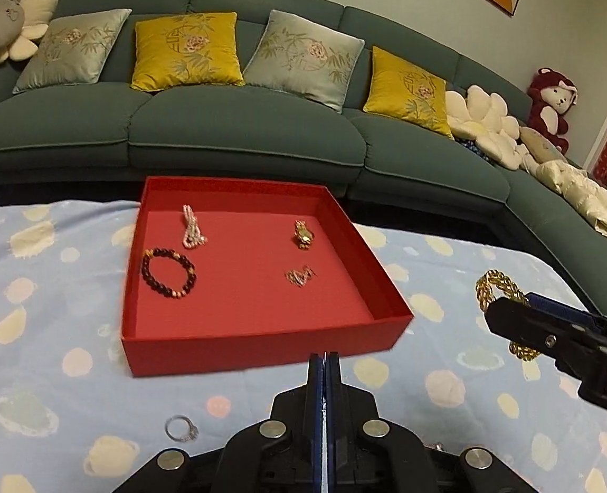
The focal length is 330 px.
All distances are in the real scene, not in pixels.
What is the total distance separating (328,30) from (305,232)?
116.7 cm

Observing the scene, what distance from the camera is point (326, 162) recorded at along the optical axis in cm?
94.3

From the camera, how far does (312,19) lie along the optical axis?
4.131 ft

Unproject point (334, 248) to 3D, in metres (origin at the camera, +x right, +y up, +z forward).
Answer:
(0.039, -0.003, 0.415)

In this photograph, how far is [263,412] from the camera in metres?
0.221

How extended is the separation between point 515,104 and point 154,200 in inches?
84.44

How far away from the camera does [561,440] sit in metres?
0.230

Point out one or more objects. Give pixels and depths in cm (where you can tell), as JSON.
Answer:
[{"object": "green sofa", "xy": [240, 130], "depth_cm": 85.3}, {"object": "red tray", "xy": [266, 351], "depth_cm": 23.8}, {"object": "pearl bracelet", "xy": [191, 233]}, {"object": "dark bead bracelet", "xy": [169, 272]}, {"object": "ring", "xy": [182, 428]}, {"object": "gold watch", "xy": [303, 235], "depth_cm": 40.1}]

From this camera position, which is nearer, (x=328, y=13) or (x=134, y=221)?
(x=134, y=221)

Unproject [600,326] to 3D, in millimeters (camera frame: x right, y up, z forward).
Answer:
(175, -42, 129)

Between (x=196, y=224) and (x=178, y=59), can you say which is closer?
(x=196, y=224)

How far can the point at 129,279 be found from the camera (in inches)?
9.30

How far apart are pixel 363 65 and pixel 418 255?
3.893ft

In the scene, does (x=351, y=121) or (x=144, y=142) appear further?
(x=351, y=121)

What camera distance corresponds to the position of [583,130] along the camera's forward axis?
58.73 inches

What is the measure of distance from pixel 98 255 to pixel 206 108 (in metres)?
0.696

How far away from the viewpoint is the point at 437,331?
337mm

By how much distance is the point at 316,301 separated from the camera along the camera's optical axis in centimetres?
33.3
